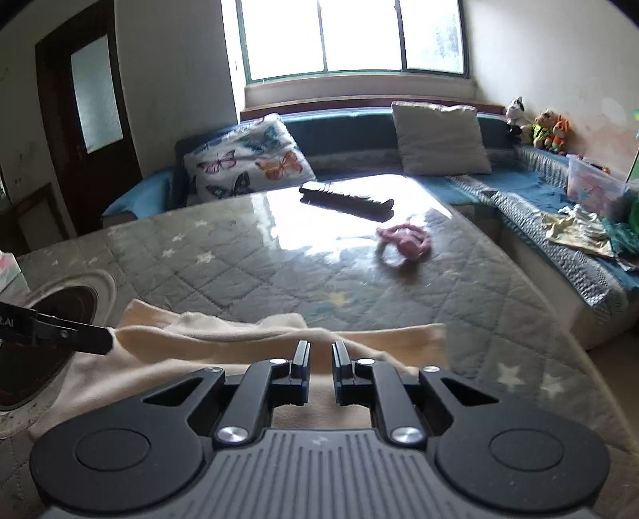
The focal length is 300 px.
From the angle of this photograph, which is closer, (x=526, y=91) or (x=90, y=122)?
(x=526, y=91)

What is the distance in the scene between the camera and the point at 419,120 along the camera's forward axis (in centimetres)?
152.6

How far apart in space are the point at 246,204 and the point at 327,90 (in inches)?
82.62

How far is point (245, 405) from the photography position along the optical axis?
67mm

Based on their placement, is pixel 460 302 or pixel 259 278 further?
pixel 259 278

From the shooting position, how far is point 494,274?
0.264 metres

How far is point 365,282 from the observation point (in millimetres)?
280

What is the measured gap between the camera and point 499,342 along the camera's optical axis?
0.643ft

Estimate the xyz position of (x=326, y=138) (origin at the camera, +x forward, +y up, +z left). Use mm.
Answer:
(1626, 816, -44)

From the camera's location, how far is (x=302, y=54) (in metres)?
2.003

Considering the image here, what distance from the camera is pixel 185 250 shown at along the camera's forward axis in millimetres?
380

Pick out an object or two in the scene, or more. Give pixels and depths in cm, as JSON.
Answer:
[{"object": "cream garment", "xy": [248, 343], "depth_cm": 19.1}]

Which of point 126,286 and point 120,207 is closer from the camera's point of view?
point 126,286

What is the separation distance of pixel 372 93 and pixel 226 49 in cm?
124.5

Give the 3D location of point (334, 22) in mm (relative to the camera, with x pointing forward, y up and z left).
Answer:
(1842, 2167, -129)

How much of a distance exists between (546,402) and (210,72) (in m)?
2.093

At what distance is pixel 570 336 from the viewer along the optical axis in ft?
0.596

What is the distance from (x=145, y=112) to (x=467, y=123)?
6.888 feet
